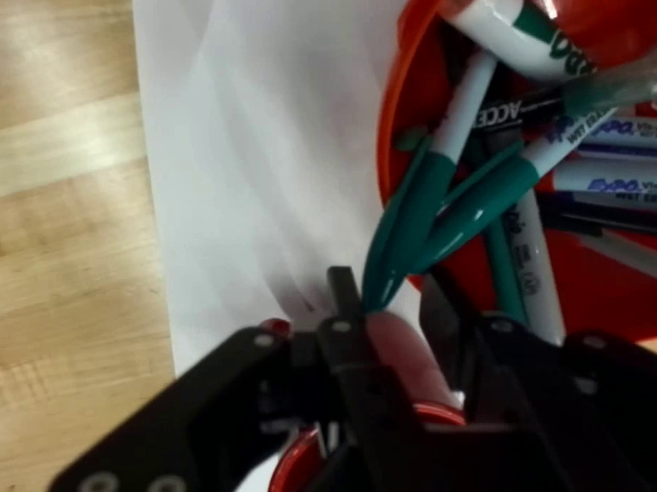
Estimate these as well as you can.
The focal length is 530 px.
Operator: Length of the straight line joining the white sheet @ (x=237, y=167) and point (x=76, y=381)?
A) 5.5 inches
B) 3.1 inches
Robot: A
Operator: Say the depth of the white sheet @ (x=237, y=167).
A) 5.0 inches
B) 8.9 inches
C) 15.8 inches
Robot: B
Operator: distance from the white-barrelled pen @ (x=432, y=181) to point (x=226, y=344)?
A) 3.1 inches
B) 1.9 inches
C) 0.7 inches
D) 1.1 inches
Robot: A
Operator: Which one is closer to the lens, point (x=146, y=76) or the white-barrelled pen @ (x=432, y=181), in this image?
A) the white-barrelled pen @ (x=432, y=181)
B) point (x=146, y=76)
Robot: A
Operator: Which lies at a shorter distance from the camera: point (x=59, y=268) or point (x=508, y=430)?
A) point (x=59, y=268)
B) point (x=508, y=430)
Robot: B
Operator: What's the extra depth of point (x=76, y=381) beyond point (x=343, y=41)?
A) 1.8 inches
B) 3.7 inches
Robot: A
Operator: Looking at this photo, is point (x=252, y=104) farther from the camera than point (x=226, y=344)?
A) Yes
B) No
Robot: A
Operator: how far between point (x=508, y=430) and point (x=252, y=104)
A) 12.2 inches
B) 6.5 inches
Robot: B
